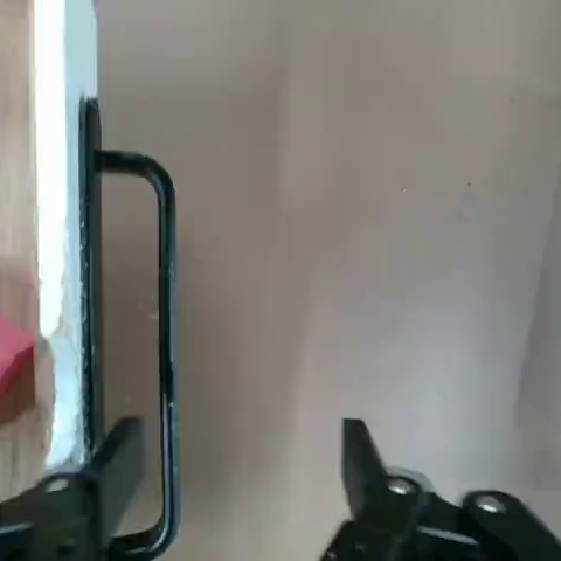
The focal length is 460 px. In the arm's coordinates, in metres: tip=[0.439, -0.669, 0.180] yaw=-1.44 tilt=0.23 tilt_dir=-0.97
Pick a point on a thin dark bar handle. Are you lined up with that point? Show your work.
Thin dark bar handle: pixel (147, 544)
Going straight down, the gripper lands at: (212, 352)
Offset right in the picture ≈ -0.032 m
Offset up in the picture ≈ -0.037 m
Picture right, in the arm's axes = (cos(yaw), sin(yaw)) = (cos(-1.44), sin(-1.44)) = (0.130, -0.991)
Picture up, in the arm's axes = (-sin(yaw), cos(yaw)) = (0.991, 0.130)
Move = offset right × picture right + offset up × picture up = -0.032 × (0.130, -0.991) + (-0.037) × (0.991, 0.130) = (-0.041, 0.027) m
Goal = tip + move = (0.439, -0.669) + (-0.041, 0.027) = (0.398, -0.642) m
Length of the move = √((-0.041)² + 0.027²) = 0.049 m
Lined up (within 0.02 m)? 0.049 ≥ 0.02, so no
